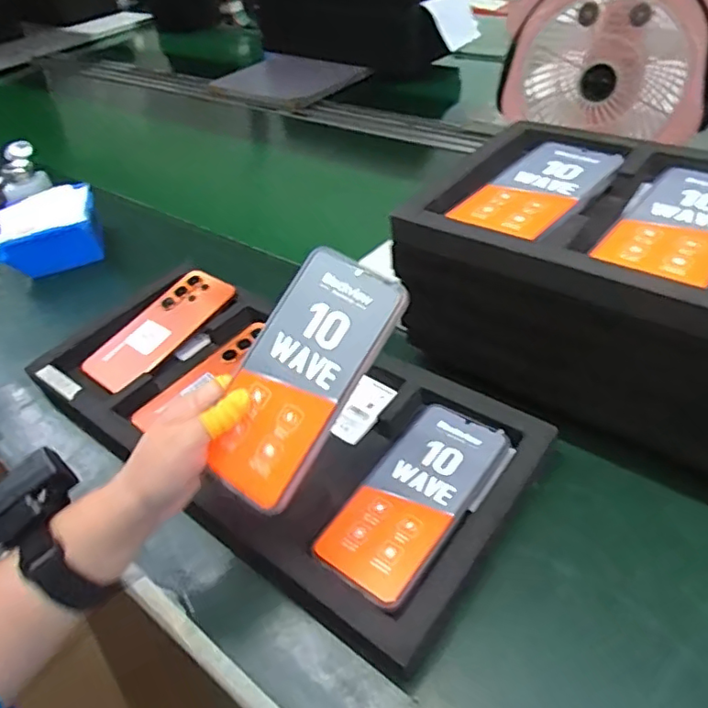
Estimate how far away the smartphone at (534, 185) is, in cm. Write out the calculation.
Edges: (446, 217), (623, 158)
Actual size parallel to the image plane ≈ 15.6 cm
Size in the image = √((623 − 446)² + (217 − 158)²) = 187 px
Focal length ≈ 570 px
Depth = focal length × actual size ÷ size in the image = 570 × 15.6 ÷ 187 = 47.6 cm
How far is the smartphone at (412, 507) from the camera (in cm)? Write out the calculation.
Edges: (480, 423), (351, 583)
Actual size parallel to the image plane ≈ 16.1 cm
Size in the image = √((480 − 351)² + (583 − 423)²) = 206 px
Depth = focal length × actual size ÷ size in the image = 570 × 16.1 ÷ 206 = 44.5 cm
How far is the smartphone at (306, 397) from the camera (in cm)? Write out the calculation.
Edges: (363, 269), (230, 490)
Actual size parallel to the image plane ≈ 17.4 cm
Size in the image = √((363 − 230)² + (490 − 269)²) = 258 px
Depth = focal length × actual size ÷ size in the image = 570 × 17.4 ÷ 258 = 38.4 cm
